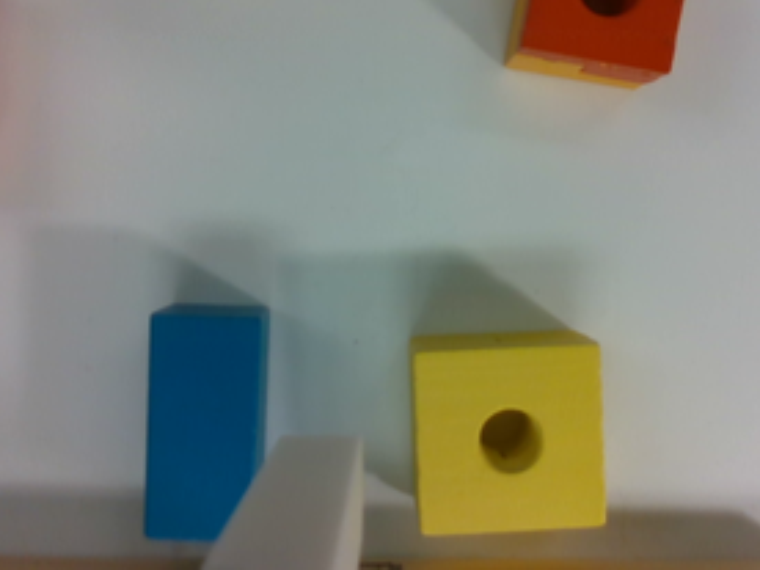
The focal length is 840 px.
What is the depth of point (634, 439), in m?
0.26
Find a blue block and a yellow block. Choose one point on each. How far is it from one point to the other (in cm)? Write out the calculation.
Blue block: pixel (207, 389), depth: about 22.3 cm
Yellow block: pixel (508, 403), depth: about 22.3 cm
Gap in the image plane: about 7.9 cm
Depth gap = 22.3 - 22.3 = 0.0 cm
Straight-line distance = sqrt(gap in the image plane^2 + depth gap^2) = sqrt(7.9^2 + 0.0^2) = 7.9 cm
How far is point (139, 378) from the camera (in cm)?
25.1
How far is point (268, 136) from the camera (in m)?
0.25
